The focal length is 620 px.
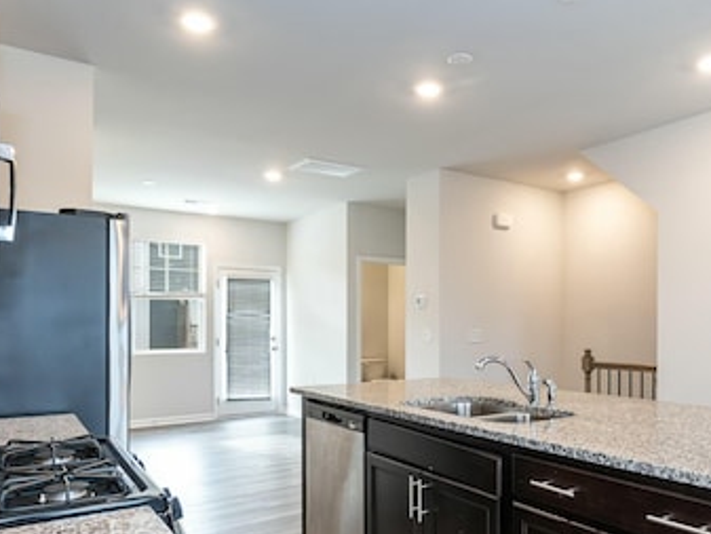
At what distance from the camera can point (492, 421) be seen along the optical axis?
2316 millimetres

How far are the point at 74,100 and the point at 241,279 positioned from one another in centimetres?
498

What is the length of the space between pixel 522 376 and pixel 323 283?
114 inches

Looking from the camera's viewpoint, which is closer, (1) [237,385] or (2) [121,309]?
(2) [121,309]

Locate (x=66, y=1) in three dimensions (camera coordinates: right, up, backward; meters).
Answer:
(-1.25, 1.16, -3.09)

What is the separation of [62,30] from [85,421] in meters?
2.00

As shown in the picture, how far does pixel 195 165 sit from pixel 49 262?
3.59 metres

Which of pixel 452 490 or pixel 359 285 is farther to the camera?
pixel 359 285

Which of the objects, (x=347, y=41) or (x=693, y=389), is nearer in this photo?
(x=347, y=41)

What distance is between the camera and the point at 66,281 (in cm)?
253

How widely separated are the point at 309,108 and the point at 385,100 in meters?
0.54

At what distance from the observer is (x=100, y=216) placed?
2.67m

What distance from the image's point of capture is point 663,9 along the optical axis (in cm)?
280

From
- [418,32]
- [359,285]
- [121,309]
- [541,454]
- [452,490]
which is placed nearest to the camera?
[541,454]

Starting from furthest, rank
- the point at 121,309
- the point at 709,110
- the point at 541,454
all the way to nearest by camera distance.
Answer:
1. the point at 709,110
2. the point at 121,309
3. the point at 541,454

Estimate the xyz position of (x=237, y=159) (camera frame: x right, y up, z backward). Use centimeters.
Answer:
(-98, 91, -569)

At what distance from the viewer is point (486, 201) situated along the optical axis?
5875 mm

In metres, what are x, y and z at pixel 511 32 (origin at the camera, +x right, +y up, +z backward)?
(0.79, 1.15, -3.12)

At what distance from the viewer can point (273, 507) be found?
4.14m

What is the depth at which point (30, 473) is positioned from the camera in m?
1.40

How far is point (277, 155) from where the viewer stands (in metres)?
5.52

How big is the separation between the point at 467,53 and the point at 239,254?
5728 mm

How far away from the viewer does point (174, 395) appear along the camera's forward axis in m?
7.95
